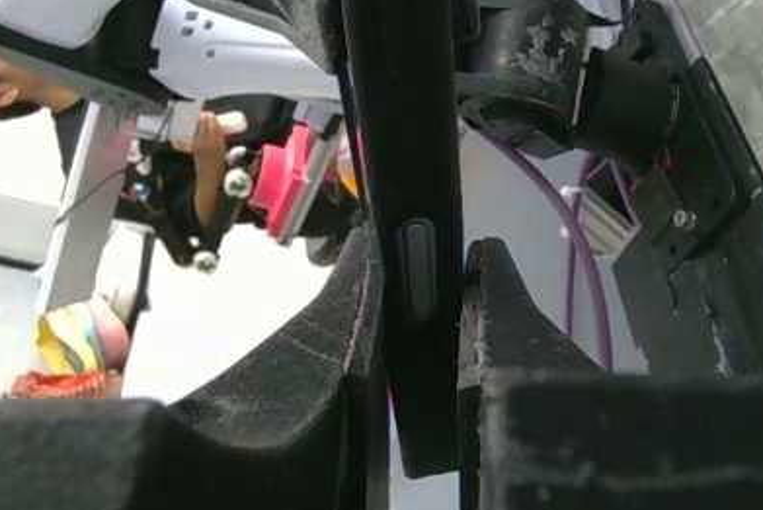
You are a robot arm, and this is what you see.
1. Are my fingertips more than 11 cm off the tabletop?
yes
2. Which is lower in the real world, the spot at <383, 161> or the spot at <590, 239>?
The spot at <590, 239> is lower.
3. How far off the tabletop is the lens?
It's 29.8 cm up.
